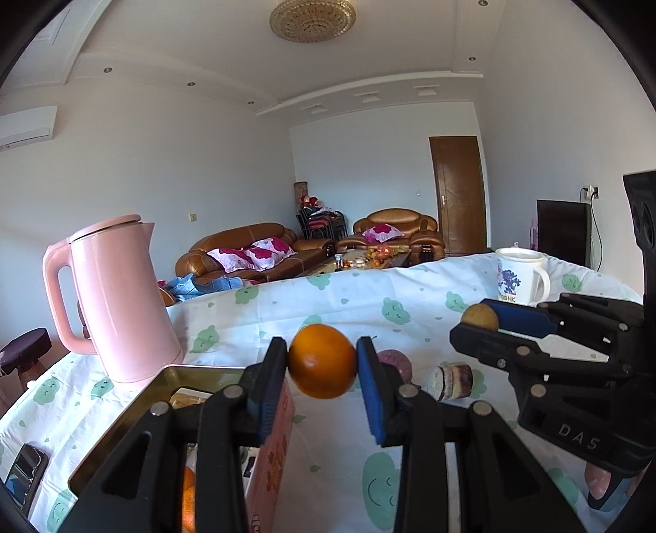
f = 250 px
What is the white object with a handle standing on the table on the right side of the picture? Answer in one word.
Mug
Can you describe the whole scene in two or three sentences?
A black gripper reaches over a table covered with a white cloth with a green print, holding a round orange fruit above the table. A pink kettle, an open box, a mug and a second gripper are also at the table. Behind it is a living room with brown sofas, patterned cushions and a wooden door.
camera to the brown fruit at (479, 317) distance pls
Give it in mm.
Somewhere near 123 mm.
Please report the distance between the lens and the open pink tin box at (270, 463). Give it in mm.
Close to 137 mm.
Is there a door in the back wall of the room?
Yes, there is.
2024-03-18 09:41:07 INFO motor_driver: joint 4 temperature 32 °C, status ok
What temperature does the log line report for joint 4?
32 °C
